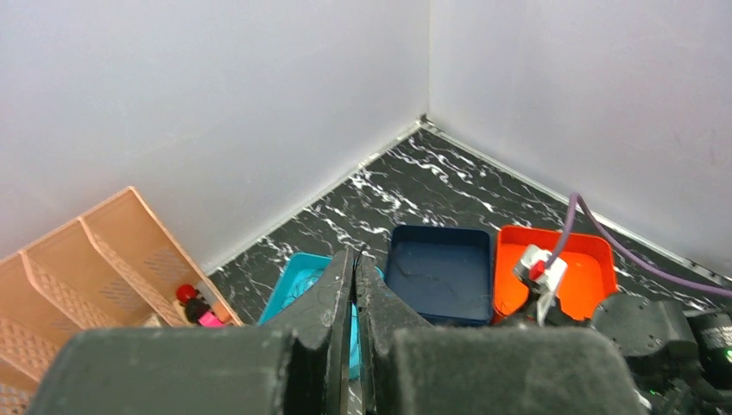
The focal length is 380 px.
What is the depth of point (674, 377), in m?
0.33
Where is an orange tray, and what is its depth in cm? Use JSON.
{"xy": [588, 285], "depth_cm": 65.1}
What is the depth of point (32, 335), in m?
0.57
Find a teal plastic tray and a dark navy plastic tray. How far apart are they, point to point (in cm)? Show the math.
Teal plastic tray: pixel (306, 265), depth ≈ 73.8 cm
Dark navy plastic tray: pixel (438, 277), depth ≈ 70.4 cm
Gap across the image ≈ 25.4 cm
Depth gap = 73.8 - 70.4 = 3.4 cm
Total distance = sqrt(gap across the image^2 + depth gap^2) = sqrt(25.4^2 + 3.4^2) = 25.6 cm
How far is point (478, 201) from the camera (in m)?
0.81
